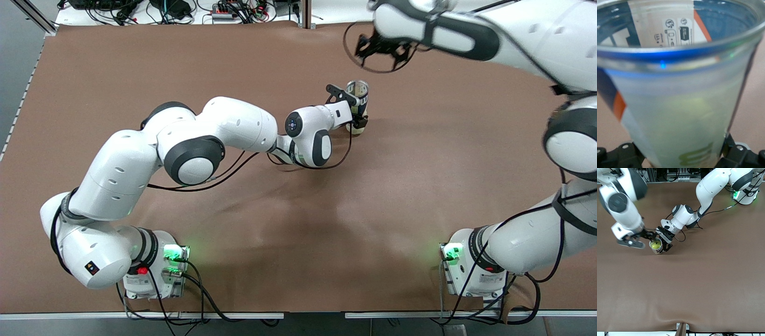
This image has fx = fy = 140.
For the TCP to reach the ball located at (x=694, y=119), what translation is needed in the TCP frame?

Right by 10 mm, up by 46 mm, back by 69 mm.

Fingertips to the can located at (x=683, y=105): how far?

Roughly 92 mm.

